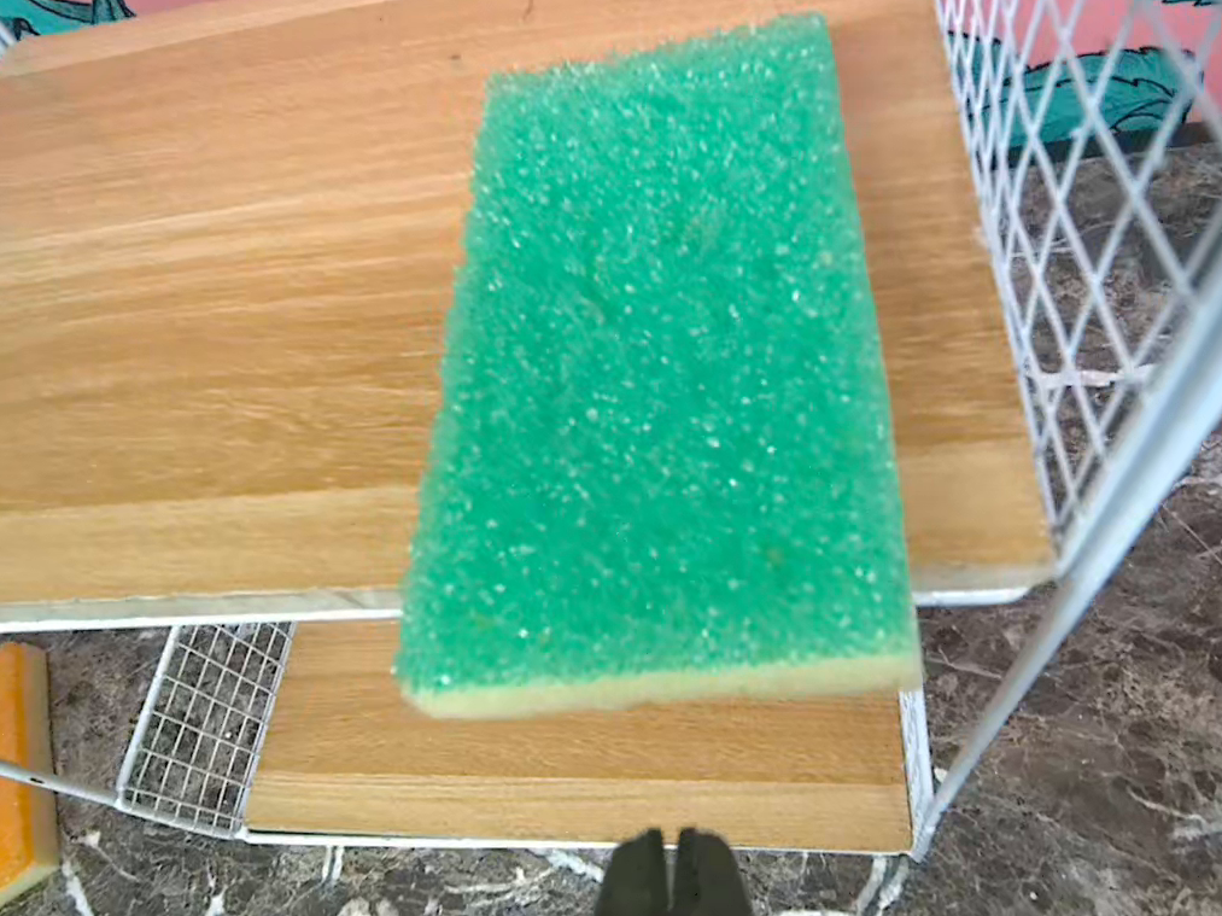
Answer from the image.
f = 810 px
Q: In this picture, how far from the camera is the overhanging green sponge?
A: Roughly 4.8 inches.
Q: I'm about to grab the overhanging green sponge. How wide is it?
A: The overhanging green sponge: about 2.6 inches.
